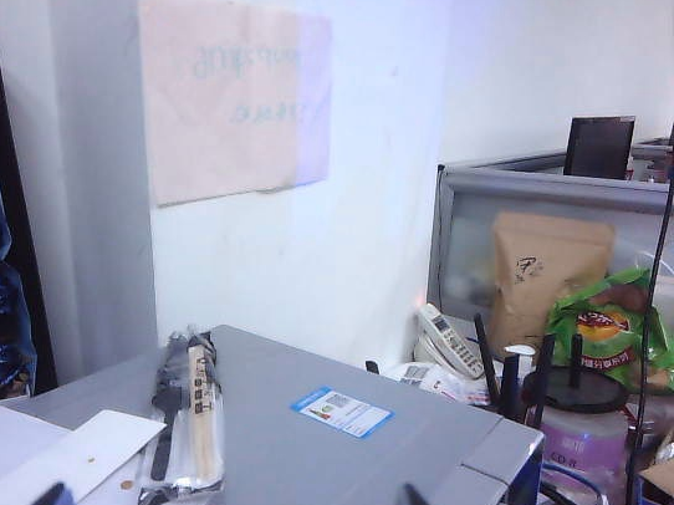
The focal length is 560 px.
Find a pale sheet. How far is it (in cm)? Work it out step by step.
Pixel: (231, 105)
Endpoints: (235, 1), (235, 193)
Size in the image = 193 − 1 = 192 px
Actual size ≈ 21.0 cm
Depth = focal length × actual size ÷ size in the image = 560 × 21.0 ÷ 192 = 61.2 cm
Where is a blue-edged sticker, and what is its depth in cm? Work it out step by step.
Pixel: (341, 412)
Endpoints: (304, 399), (379, 426)
Size in the image = √((379 − 304)² + (426 − 399)²) = 80 px
Actual size ≈ 6.2 cm
Depth = focal length × actual size ÷ size in the image = 560 × 6.2 ÷ 80 = 43.4 cm
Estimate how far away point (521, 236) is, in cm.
101.7
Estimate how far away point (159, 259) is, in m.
0.617
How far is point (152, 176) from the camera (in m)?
0.590
